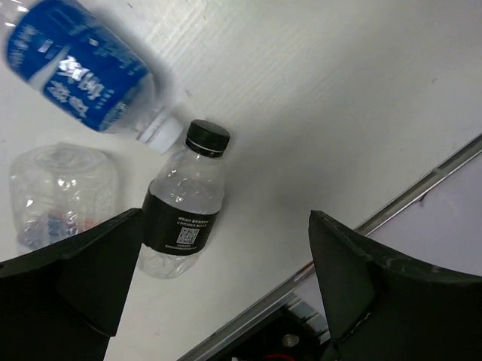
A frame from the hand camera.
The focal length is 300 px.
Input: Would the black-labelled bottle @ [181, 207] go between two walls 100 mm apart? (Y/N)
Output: Y.
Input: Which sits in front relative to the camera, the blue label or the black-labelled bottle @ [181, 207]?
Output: The blue label.
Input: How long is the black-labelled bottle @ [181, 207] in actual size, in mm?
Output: Approx. 134 mm.
